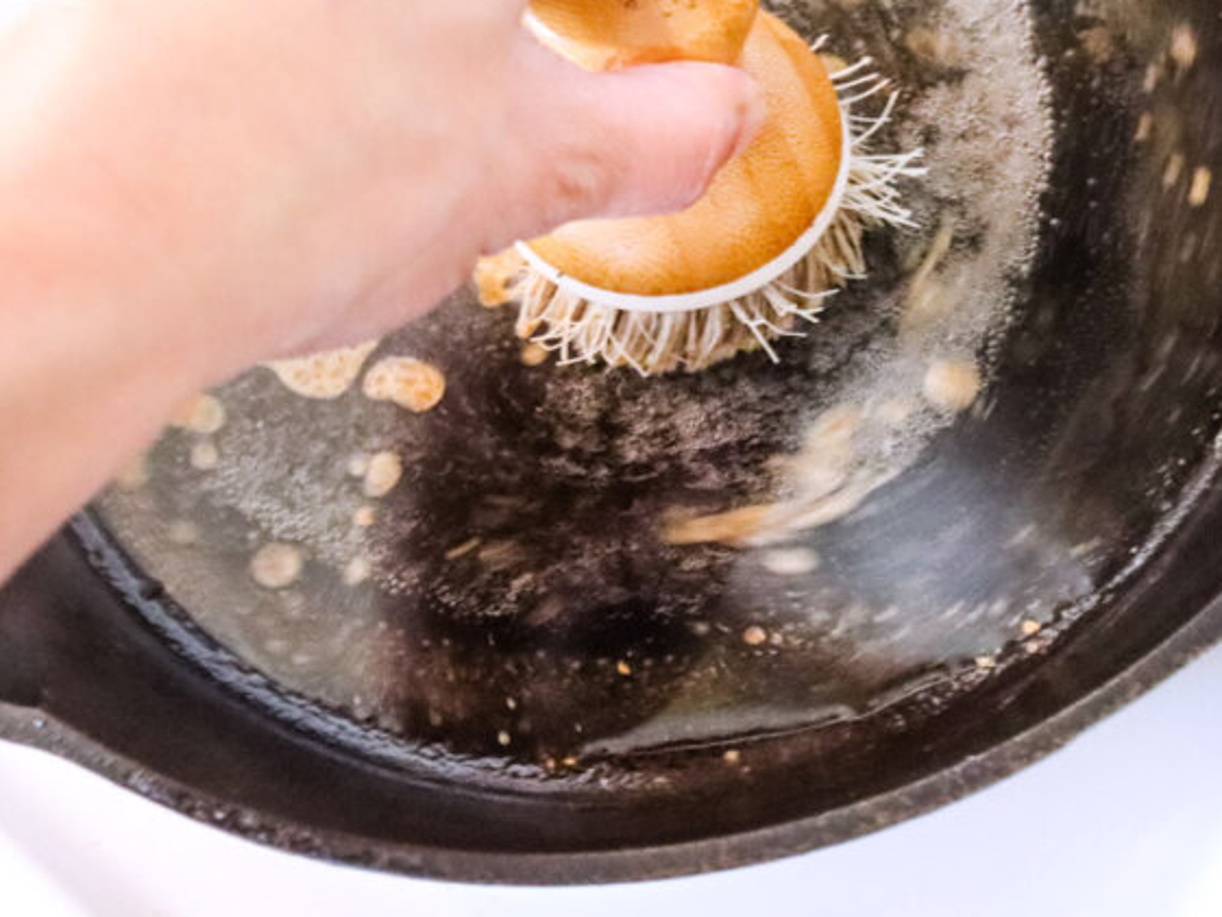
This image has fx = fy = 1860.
(1) Is the point at column 59, row 81 more in the foreground than the natural bristle brush at column 754, row 205?
A: No
B: Yes
Solution: B: Yes
(2) Is the camera more than 0.2 metres away from the white brush rim at column 724, row 288?
A: Yes
B: No
Solution: A: Yes
(3) Based on this photo, what's the distance between the white brush rim at column 724, row 288 and the natural bristle brush at column 754, row 205?
Solution: 0.013 metres.
(4) depth check: the point at column 807, row 177 beyond the point at column 194, row 151?
A: No
B: Yes
Solution: B: Yes
(5) Length of the straight line joining the point at column 59, row 81 and the point at column 807, row 177?
A: 0.115 metres
B: 0.184 metres
Solution: A: 0.115 metres
(6) How far away does the point at column 162, row 563 sit from the point where this was shot?
A: 0.169 metres
B: 0.246 metres
Solution: B: 0.246 metres
